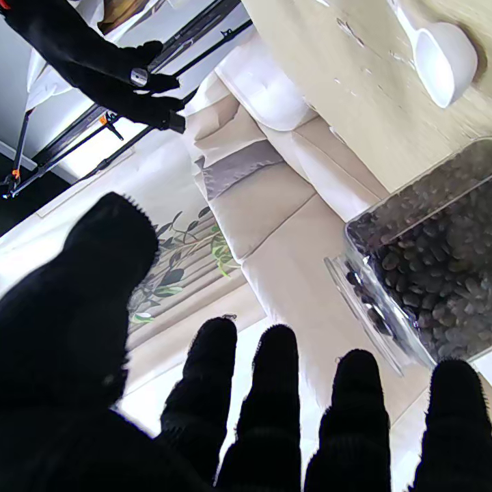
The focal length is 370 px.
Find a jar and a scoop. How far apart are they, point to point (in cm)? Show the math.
Jar: pixel (481, 251), depth ~ 20.3 cm
Scoop: pixel (444, 53), depth ~ 21.8 cm
Difference in the image plane ~ 11.7 cm
Depth difference = 21.8 - 20.3 = 1.5 cm
Straight-line distance = sqrt(difference in the image plane**2 + depth difference**2) = sqrt(11.7**2 + 1.5**2) = 11.8 cm
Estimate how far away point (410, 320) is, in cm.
20.8
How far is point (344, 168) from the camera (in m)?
0.749
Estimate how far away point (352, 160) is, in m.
0.752
